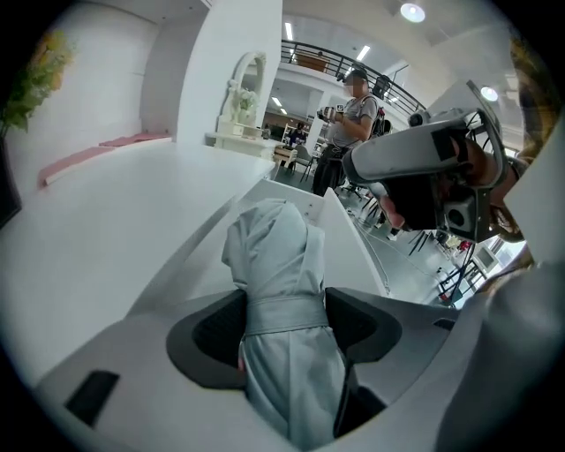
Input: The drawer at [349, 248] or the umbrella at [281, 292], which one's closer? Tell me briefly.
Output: Going with the umbrella.
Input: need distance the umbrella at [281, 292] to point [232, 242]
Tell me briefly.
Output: Roughly 0.048 m.
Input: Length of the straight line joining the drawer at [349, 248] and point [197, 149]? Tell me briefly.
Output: roughly 0.428 m
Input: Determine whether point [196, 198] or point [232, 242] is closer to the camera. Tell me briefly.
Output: Point [232, 242], I think.
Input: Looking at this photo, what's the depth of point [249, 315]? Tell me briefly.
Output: Looks like 0.074 m.
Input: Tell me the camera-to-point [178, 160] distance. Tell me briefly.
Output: 0.197 m or so.
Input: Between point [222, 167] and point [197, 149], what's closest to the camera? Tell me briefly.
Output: Point [222, 167], it seems.
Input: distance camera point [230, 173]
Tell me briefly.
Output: Looks like 0.203 m.
